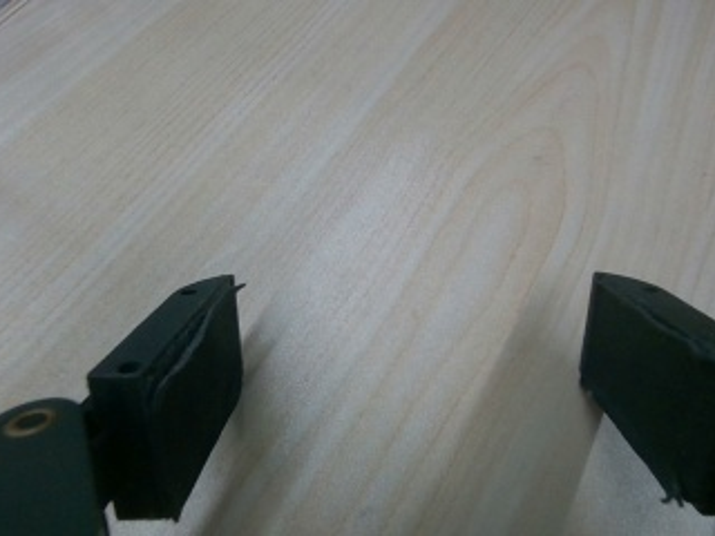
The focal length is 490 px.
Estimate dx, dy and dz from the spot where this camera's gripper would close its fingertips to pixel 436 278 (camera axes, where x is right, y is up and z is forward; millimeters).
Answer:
(6, 5, 8)

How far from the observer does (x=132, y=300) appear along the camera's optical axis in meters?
0.122

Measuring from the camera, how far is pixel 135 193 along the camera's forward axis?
0.451 feet

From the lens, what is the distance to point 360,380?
11.0 centimetres

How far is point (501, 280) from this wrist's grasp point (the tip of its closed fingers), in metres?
0.024

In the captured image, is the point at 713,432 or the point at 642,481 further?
the point at 642,481

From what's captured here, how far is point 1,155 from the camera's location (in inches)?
5.75

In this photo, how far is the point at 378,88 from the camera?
0.154 metres

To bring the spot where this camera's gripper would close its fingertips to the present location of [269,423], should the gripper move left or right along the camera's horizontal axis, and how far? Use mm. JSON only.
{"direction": "left", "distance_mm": 33}

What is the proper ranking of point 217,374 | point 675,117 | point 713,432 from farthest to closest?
point 675,117, point 217,374, point 713,432

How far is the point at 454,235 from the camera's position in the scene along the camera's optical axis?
127mm

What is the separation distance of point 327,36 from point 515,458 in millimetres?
143

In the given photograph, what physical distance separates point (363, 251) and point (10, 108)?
123mm

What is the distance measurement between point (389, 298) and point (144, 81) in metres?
0.110

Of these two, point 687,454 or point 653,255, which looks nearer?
point 687,454

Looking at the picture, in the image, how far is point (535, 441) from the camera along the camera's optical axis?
102mm

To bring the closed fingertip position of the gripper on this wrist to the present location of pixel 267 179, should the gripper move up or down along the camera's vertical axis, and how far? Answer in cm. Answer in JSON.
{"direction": "up", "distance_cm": 3.2}

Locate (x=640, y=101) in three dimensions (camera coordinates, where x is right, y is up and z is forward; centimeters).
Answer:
(8.8, 5.2, 14.7)

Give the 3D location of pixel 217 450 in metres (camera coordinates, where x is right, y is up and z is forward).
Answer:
(-0.030, -0.039, 0.104)

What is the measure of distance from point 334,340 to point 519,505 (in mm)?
53

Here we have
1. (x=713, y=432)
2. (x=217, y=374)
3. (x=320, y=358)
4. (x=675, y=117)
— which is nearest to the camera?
(x=713, y=432)

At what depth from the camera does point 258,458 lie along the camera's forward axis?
10.3 cm

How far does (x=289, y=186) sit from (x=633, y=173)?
98 millimetres

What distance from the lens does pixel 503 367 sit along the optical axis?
11.0 centimetres

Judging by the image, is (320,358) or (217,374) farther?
(320,358)

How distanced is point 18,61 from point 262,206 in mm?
106

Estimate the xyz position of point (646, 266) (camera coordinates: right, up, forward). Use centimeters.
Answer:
(7.4, 0.0, 12.0)
